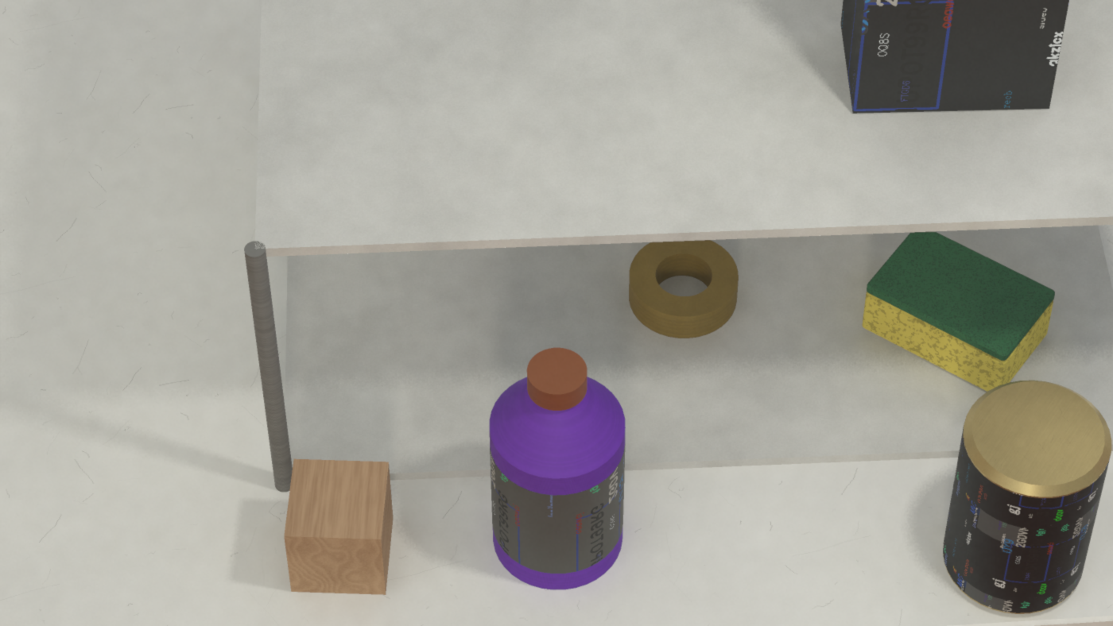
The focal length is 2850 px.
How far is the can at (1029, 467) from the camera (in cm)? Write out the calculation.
True size ~ 12.6 cm
Edge pixels: (996, 610), (1050, 383)
Apparent size = sqrt((1050 - 996)**2 + (610 - 383)**2) = 233 px
Distance from the camera = focal length * true size / apparent size = 2850 * 12.6 / 233 = 154.1 cm
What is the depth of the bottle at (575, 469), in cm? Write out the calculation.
True size ~ 6.8 cm
Edge pixels: (490, 469), (624, 469)
Apparent size = 624 - 490 = 134 px
Distance from the camera = focal length * true size / apparent size = 2850 * 6.8 / 134 = 144.6 cm
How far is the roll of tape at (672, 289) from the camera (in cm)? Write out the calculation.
True size ~ 6.1 cm
Edge pixels: (629, 289), (737, 289)
Apparent size = 737 - 629 = 108 px
Distance from the camera = focal length * true size / apparent size = 2850 * 6.1 / 108 = 161.0 cm
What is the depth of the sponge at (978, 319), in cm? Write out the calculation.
True size ~ 9.6 cm
Edge pixels: (879, 270), (1035, 348)
Apparent size = sqrt((1035 - 879)**2 + (348 - 270)**2) = 174 px
Distance from the camera = focal length * true size / apparent size = 2850 * 9.6 / 174 = 157.2 cm
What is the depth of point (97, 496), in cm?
153.8
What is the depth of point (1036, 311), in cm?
156.3
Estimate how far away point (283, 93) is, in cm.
146.5
